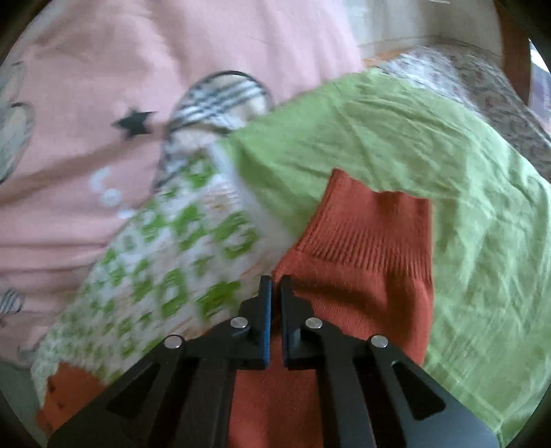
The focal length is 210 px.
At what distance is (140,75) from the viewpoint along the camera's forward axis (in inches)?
6.01

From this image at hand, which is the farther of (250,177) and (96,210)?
(96,210)

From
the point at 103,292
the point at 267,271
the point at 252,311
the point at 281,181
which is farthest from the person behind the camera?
the point at 103,292

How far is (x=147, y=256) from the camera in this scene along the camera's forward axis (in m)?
0.182

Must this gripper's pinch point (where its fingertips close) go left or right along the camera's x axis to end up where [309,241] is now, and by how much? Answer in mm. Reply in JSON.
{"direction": "right", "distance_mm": 21}

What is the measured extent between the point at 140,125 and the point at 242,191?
14.8 cm

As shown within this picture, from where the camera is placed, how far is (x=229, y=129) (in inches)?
8.52

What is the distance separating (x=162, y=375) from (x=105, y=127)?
0.794 feet

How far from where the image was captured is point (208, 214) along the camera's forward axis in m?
0.172

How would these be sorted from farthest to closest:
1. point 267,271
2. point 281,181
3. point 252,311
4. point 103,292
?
point 103,292 → point 281,181 → point 267,271 → point 252,311

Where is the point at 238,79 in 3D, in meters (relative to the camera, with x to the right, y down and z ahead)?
(-0.041, -0.176, 0.205)

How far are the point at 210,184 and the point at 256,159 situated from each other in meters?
0.048

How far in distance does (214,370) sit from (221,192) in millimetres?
147

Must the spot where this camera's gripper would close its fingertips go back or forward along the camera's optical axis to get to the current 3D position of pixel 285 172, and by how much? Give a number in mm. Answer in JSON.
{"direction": "forward", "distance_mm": 31}

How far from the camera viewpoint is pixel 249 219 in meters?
0.151

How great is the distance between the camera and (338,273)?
0.393 ft

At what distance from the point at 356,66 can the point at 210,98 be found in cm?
23.8

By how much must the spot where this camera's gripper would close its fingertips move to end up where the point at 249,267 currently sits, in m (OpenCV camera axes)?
(-0.016, -0.011, 0.003)

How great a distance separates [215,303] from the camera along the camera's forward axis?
128 millimetres

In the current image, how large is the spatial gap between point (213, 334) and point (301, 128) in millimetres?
181

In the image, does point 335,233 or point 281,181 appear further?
point 281,181

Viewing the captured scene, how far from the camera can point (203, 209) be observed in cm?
17.7

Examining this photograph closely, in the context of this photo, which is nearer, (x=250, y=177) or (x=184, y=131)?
(x=250, y=177)

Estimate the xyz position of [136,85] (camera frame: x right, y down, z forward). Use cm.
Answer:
(-14.8, -15.4, 15.5)

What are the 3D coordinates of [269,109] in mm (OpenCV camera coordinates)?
(-4, -143, 228)

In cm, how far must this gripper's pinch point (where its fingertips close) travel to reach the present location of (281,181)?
7.6

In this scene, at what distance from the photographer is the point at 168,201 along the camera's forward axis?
0.661 feet
